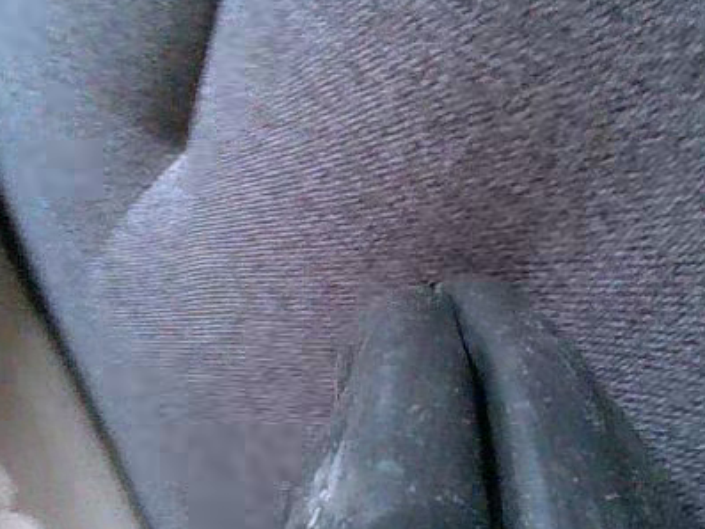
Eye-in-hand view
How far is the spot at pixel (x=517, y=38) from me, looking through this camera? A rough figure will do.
9 cm.

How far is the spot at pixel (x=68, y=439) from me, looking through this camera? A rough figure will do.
35 cm.

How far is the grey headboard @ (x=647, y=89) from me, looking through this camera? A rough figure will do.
8 cm.

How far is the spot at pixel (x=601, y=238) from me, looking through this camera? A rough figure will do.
9 cm.

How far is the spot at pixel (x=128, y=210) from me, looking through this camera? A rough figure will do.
22 cm.

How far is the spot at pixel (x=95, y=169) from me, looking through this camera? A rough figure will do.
24 cm.

